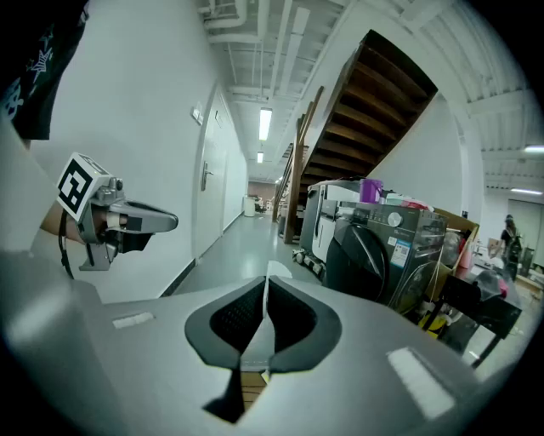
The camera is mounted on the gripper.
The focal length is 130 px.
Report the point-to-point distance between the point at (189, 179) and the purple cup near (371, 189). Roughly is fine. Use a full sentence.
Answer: The point at (189, 179) and the purple cup near (371, 189) are 5 ft apart.
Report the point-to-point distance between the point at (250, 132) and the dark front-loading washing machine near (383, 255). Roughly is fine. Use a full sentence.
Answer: The point at (250, 132) and the dark front-loading washing machine near (383, 255) are 13 ft apart.
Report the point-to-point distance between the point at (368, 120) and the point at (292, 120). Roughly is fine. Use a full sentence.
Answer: The point at (368, 120) and the point at (292, 120) are 5 ft apart.
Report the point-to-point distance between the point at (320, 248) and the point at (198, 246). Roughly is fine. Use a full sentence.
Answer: The point at (320, 248) and the point at (198, 246) are 4 ft apart.
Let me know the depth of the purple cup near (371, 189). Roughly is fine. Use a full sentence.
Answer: The camera is separated from the purple cup near (371, 189) by 2 ft.
